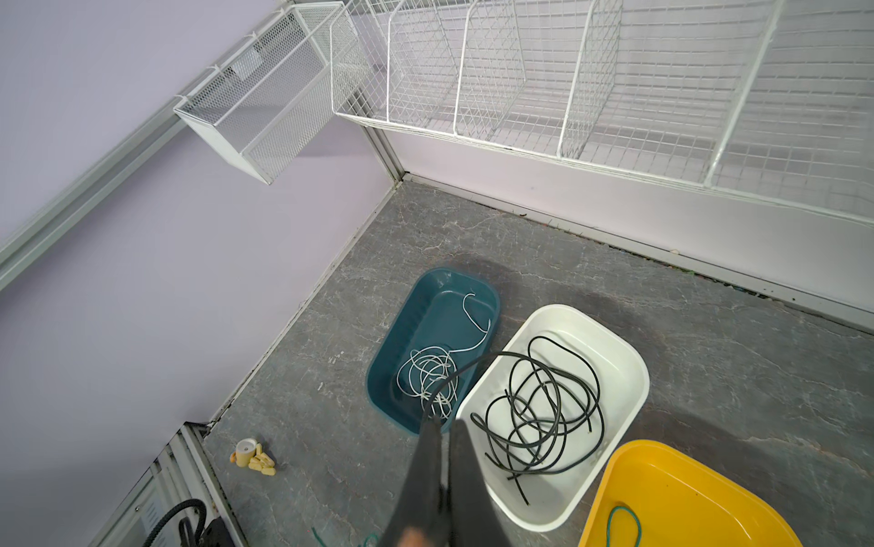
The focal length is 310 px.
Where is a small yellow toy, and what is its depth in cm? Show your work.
Location: (250, 456)
Edges: (235, 449), (274, 461)
Size in pixels = √((274 - 235)² + (461 - 449)²) = 41 px
True size ≈ 7.4 cm
Depth = focal length · true size / size in pixels = 310 · 7.4 / 41 = 56.0 cm
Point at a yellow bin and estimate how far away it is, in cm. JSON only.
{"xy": [690, 506], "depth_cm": 34.9}
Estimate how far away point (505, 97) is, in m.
0.471
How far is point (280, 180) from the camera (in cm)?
63.7
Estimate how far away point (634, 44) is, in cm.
32.3
